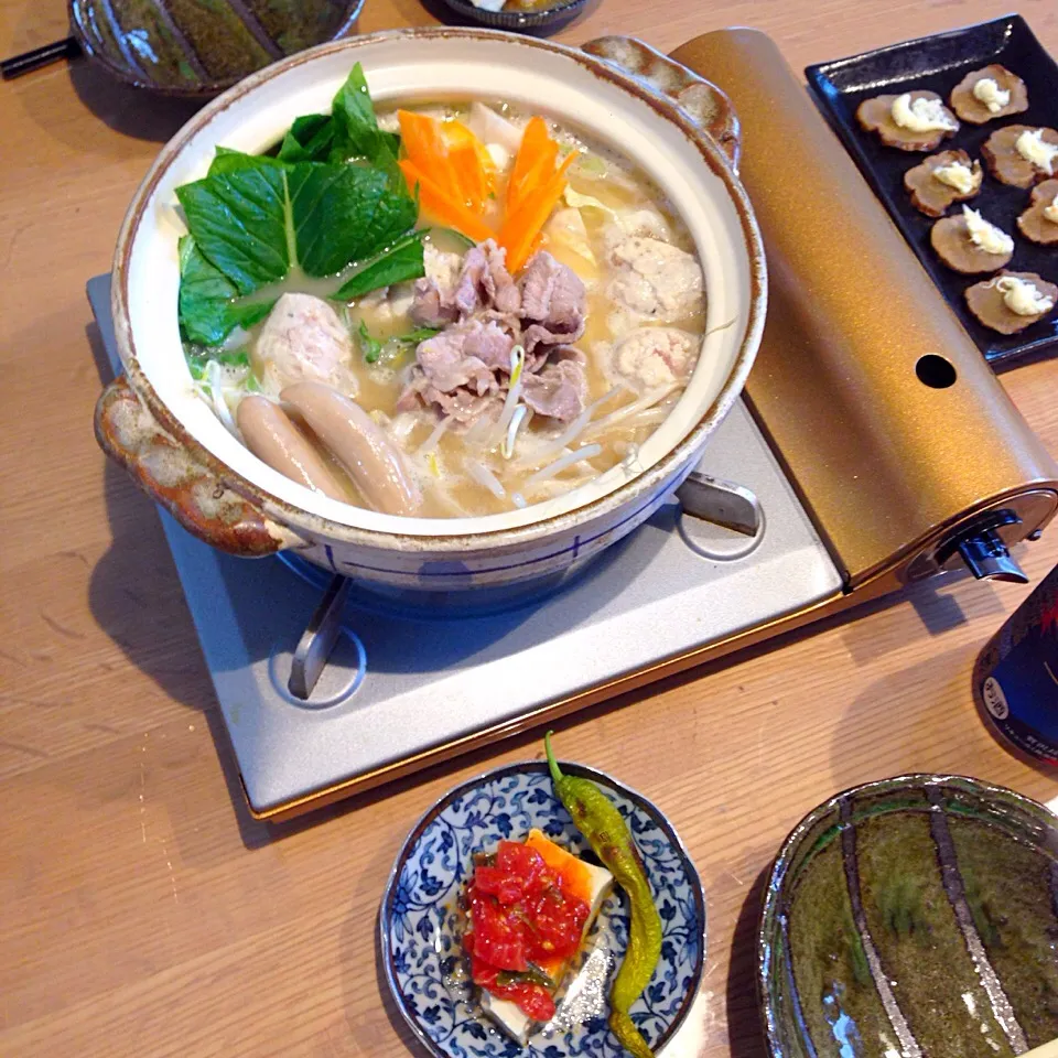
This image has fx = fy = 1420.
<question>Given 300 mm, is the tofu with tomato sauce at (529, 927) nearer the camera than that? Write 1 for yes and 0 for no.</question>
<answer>0</answer>
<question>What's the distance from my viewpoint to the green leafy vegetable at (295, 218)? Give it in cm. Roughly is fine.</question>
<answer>About 57 cm.</answer>
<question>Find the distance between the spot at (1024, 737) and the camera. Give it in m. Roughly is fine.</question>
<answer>About 0.57 m.</answer>
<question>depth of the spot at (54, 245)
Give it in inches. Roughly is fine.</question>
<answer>About 27 in.</answer>
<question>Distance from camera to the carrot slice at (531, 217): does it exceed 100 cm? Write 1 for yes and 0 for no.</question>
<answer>0</answer>
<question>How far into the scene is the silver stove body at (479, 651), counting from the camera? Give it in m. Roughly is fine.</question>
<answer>About 0.56 m.</answer>
